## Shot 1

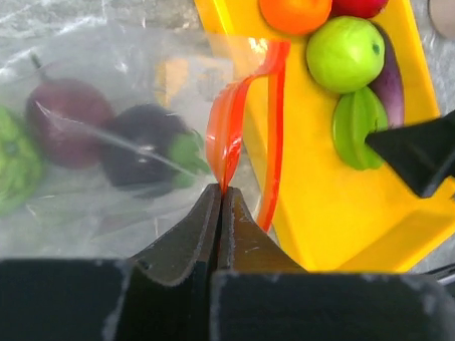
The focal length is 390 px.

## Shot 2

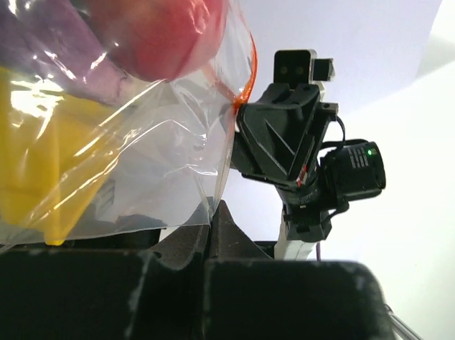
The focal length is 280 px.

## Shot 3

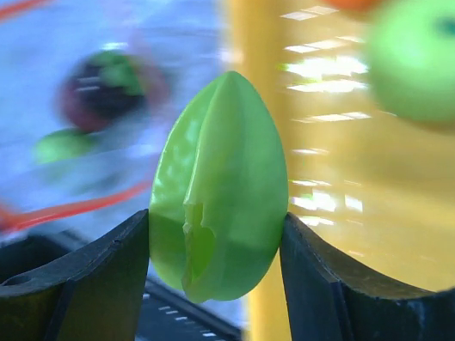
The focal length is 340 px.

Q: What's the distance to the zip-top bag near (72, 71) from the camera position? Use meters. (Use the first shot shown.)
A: 0.333
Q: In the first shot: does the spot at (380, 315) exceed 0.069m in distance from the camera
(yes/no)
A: no
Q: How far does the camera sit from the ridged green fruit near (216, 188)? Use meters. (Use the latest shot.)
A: 0.122
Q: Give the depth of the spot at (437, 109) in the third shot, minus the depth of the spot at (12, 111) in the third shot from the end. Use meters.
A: -0.105
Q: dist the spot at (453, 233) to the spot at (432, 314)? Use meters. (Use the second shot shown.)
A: 0.344
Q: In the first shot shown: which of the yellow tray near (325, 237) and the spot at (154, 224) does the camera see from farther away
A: yellow tray near (325, 237)
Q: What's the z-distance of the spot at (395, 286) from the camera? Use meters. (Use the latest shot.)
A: 0.070
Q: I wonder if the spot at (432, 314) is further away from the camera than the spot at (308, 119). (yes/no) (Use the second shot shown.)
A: yes
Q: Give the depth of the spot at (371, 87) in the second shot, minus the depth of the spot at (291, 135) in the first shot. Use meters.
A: 0.395
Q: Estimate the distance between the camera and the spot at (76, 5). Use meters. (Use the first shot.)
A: 0.333
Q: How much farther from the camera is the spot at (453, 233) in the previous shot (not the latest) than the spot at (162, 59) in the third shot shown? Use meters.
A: 0.672
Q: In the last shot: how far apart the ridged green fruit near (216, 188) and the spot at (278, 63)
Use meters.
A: 0.192
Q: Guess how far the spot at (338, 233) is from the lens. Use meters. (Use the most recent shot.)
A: 0.277
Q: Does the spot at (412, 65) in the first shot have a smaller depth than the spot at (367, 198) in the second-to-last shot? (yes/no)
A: no
